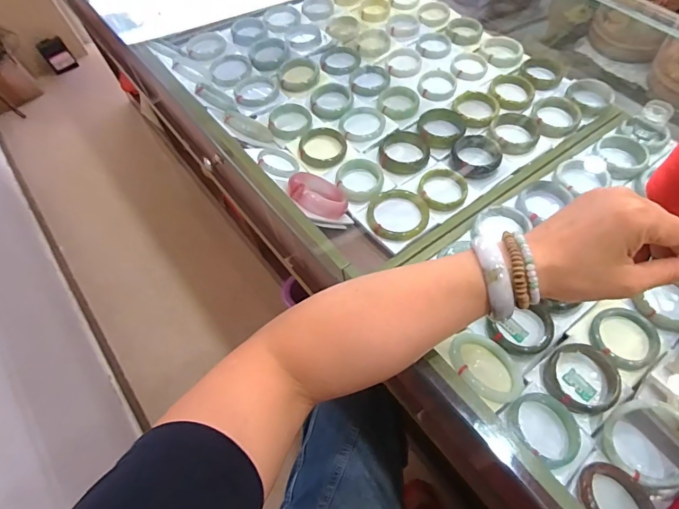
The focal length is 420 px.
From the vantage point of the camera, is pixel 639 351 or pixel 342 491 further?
pixel 342 491

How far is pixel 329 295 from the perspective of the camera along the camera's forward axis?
33.7 centimetres

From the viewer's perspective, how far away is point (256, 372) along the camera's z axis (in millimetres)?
304

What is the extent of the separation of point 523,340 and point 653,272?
174mm

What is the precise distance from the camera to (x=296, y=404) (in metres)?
0.318

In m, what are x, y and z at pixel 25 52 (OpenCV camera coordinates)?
(-1.409, -0.909, 2.070)

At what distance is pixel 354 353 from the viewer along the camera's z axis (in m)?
0.316

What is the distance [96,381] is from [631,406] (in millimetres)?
1180

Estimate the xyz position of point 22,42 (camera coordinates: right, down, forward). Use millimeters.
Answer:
(-1414, -951, 2059)

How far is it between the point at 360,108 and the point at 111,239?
1285 millimetres

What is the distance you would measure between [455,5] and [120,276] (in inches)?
77.17

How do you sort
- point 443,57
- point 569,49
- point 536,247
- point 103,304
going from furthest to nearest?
point 569,49
point 103,304
point 443,57
point 536,247

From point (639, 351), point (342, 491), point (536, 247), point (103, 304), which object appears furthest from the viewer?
point (103, 304)

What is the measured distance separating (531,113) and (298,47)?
0.401 meters

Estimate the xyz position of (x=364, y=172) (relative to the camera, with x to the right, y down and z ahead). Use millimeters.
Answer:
(35, -107, 558)

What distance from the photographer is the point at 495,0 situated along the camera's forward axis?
1866 millimetres

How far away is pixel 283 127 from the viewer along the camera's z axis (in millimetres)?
626

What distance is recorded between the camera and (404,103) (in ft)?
2.099

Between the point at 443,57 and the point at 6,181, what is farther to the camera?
the point at 6,181

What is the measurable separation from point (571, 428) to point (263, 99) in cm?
60.2

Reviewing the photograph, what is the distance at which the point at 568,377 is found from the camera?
40.4 cm

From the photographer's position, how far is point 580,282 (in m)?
0.280

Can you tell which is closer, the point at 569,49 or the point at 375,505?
the point at 375,505
